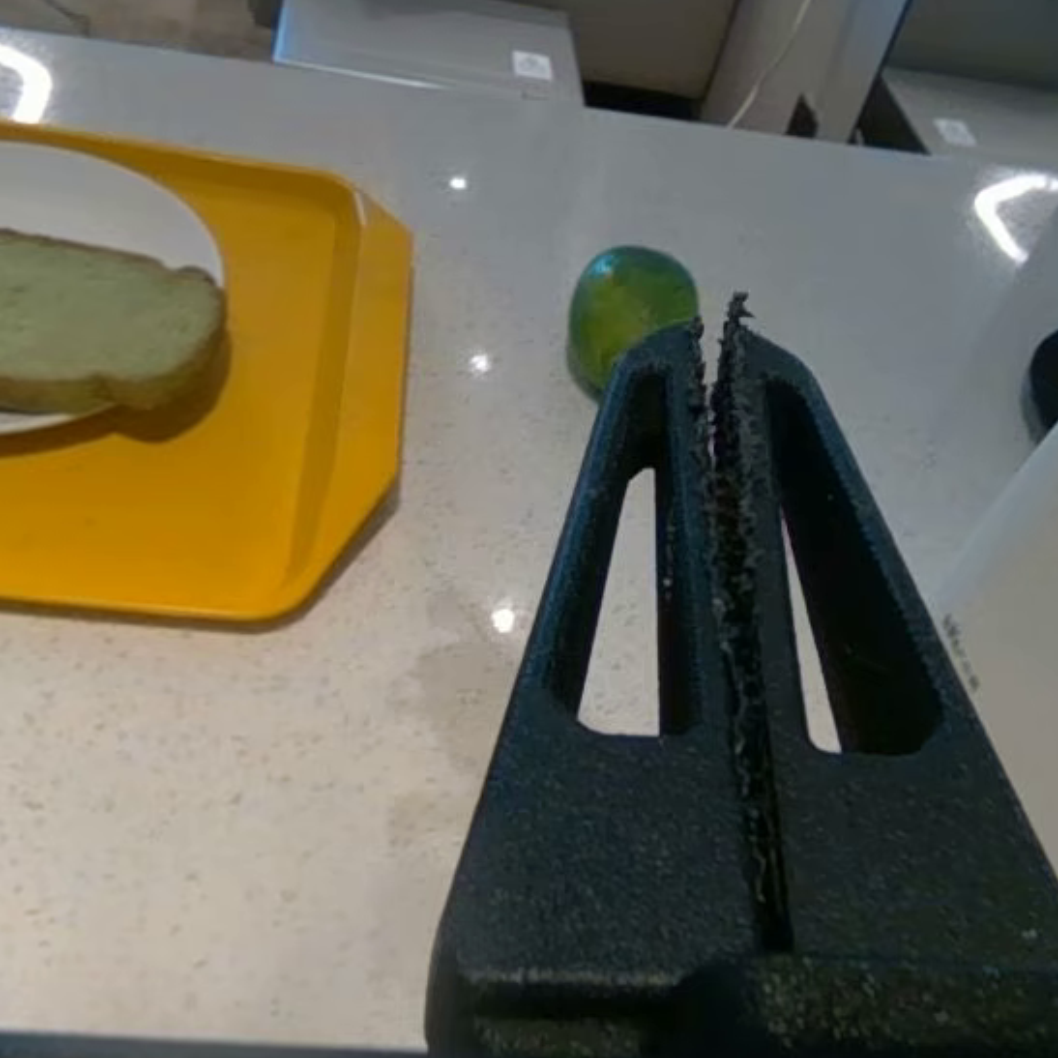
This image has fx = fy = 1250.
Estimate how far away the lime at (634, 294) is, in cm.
59.4
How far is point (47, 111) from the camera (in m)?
0.673
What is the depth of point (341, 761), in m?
0.438
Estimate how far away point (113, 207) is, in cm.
59.9
